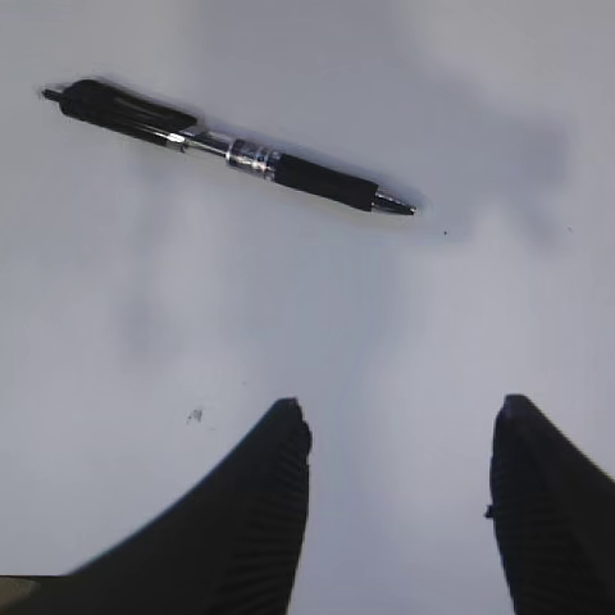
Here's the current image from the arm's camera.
> Robot, how far forward along the approach axis is the pen at (99, 103) from your fingertips?
I'd say 14.8 cm.
> To aim at the pen at (99, 103), where should the TCP go, across and up or down?
Shift 10.8 cm left and 3.7 cm up.
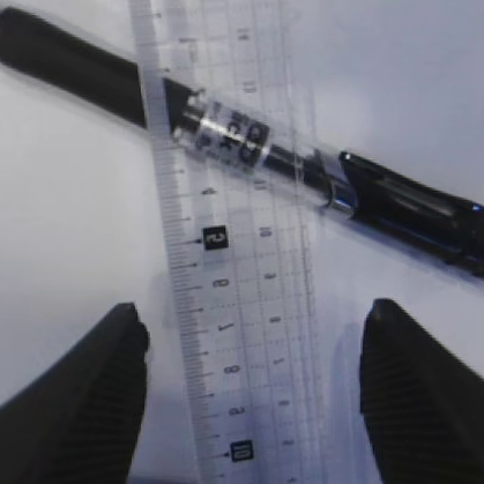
> Robot, how far forward along the approach axis is the ruler at (206, 12) from your fingertips?
I'd say 2.1 cm.
> To aim at the pen at (455, 229), where should the TCP go, across and up or down?
Shift 4.7 cm right and 1.3 cm up.
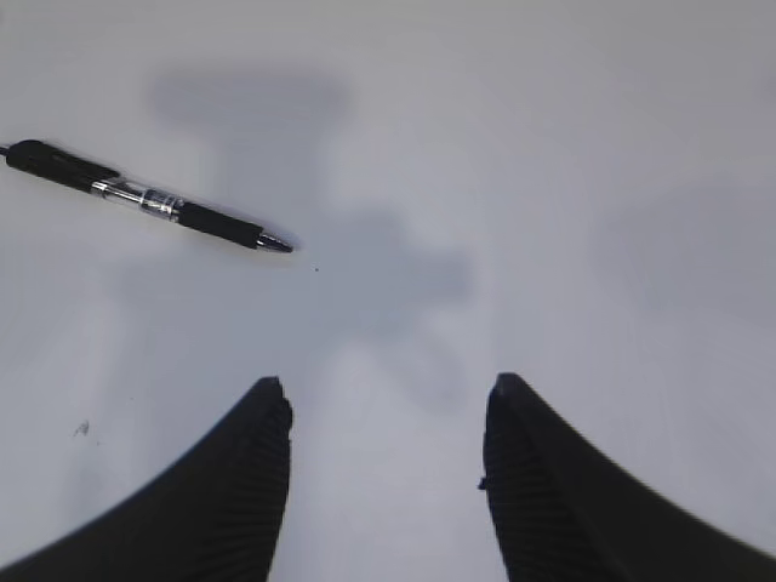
> Robot, how far forward along the approach axis is the pen at (30, 157) from your fingertips?
I'd say 18.2 cm.
> To aim at the pen at (30, 157), where should the TCP go, across and up or down?
Shift 16.2 cm left and 0.5 cm up.
